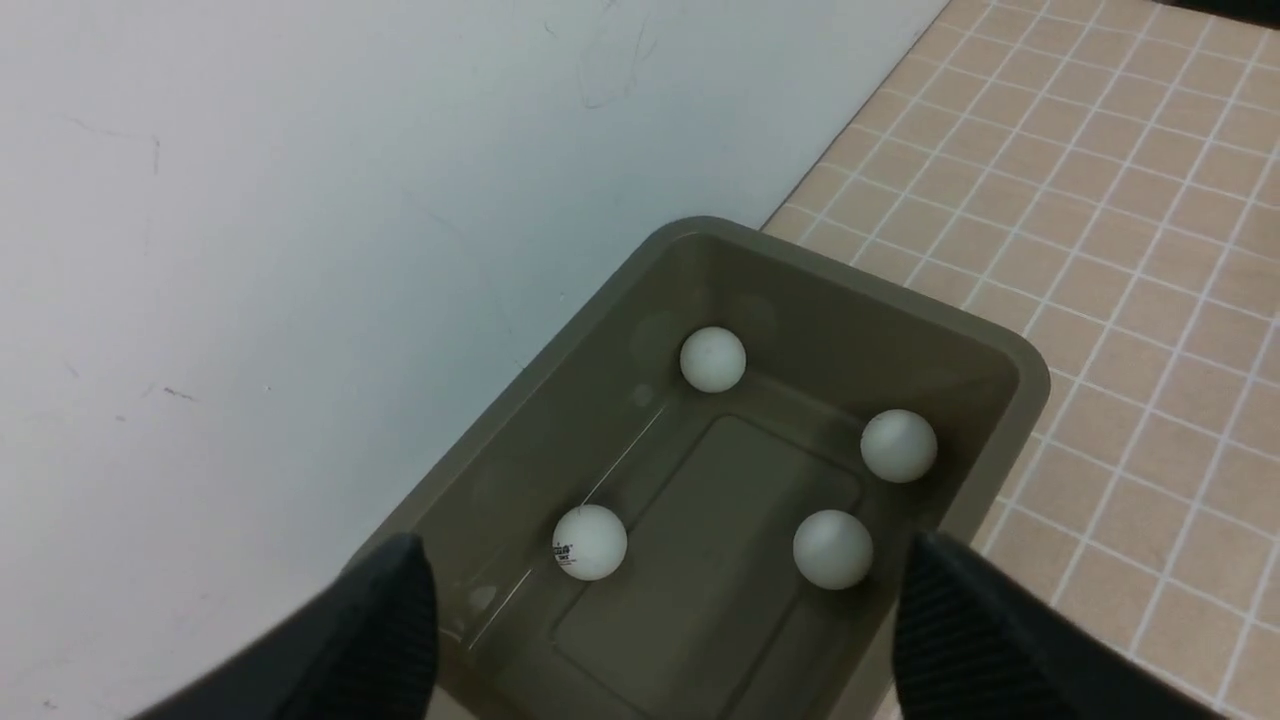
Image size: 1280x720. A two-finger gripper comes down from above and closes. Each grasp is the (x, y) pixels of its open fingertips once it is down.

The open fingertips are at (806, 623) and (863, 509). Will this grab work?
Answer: Yes

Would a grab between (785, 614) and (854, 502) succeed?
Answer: Yes

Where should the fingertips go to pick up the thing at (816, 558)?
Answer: [[828, 504], [835, 624]]

